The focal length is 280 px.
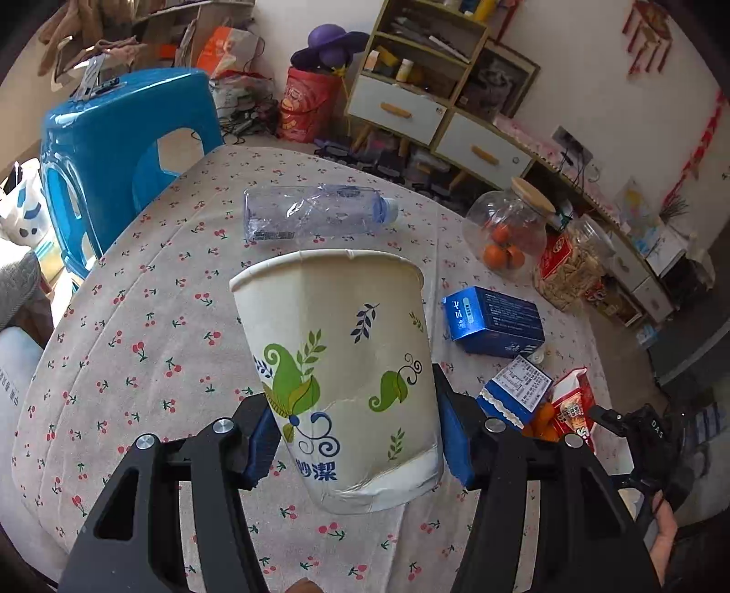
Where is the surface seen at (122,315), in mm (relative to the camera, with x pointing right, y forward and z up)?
(-213, 185, -12)

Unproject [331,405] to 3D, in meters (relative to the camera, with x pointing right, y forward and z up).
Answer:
(-0.008, 0.075, -0.029)

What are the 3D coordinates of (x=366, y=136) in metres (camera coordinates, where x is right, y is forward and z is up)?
(0.030, 1.077, 0.721)

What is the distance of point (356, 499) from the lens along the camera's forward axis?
0.07 metres

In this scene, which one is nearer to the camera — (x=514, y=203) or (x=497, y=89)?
(x=514, y=203)

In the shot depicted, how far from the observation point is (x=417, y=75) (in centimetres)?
87.1

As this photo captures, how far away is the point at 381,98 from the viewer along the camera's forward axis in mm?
877

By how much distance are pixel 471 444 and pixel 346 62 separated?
1307 millimetres

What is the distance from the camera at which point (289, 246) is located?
0.949 feet

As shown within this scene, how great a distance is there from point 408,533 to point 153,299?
291 mm

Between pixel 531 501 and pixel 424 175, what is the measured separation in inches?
45.18

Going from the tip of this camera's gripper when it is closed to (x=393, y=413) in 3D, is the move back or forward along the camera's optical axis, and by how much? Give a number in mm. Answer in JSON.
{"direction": "back", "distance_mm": 50}

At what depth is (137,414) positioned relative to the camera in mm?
149

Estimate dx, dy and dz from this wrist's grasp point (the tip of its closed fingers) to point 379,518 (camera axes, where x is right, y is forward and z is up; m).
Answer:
(0.015, 0.030, -0.124)

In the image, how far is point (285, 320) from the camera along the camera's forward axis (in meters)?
0.08

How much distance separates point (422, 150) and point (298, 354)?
3.881 feet

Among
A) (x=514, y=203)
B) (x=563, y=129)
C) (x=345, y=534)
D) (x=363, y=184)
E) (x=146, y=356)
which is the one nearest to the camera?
(x=345, y=534)

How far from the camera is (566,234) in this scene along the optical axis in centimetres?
35.5

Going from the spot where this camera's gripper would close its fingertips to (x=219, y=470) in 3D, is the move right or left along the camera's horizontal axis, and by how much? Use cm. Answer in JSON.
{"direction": "left", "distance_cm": 3.5}

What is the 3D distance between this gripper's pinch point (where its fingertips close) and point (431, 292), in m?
0.20

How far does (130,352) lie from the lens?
17.2 centimetres

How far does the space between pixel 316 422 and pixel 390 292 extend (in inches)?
1.83

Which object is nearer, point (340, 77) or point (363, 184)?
point (363, 184)

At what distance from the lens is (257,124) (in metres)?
1.04

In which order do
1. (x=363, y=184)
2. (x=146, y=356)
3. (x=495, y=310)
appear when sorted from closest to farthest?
(x=146, y=356)
(x=495, y=310)
(x=363, y=184)

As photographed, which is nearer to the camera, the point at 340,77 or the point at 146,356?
the point at 146,356

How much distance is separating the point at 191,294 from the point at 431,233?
1.020 ft
